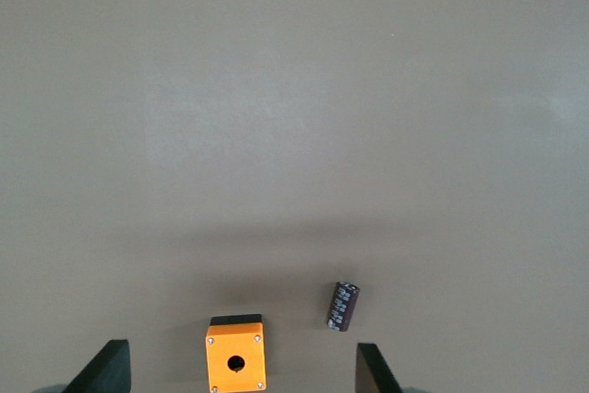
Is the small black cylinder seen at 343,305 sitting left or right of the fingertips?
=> right
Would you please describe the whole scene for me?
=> A plain, slightly shiny grey surface fills most of the view. Near the bottom there is an orange box-like object with a black top, a round dark hole and small screws, and to its right is a small dark cylinder with pale markings. Two dark gripper fingers reach in from the bottom edge.
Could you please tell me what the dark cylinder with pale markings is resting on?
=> A plain grey surface.
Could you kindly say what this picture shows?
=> The picture shows a small dark cylinder and an orange and black box-like object on a grey surface, with two dark gripper fingers at the bottom edge.
